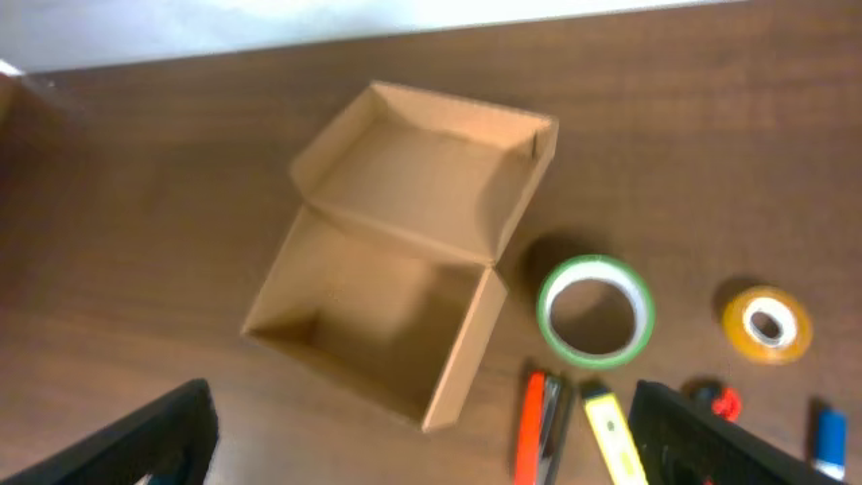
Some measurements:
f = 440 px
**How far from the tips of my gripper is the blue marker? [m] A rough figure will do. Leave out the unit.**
0.38

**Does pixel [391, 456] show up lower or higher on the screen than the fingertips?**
Lower

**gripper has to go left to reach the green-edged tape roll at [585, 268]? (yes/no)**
No

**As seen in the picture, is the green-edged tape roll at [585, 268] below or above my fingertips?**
Above

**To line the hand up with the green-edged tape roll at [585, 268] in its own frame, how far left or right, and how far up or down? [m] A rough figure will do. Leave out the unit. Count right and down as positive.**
(0.13, 0.11)

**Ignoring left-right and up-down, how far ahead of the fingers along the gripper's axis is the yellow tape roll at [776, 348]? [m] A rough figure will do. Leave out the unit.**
0.20

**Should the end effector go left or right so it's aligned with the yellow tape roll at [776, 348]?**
right

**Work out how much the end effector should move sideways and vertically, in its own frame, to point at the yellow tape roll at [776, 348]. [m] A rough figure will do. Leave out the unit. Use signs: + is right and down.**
(0.27, 0.14)

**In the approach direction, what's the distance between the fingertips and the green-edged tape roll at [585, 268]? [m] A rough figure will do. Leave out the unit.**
0.26

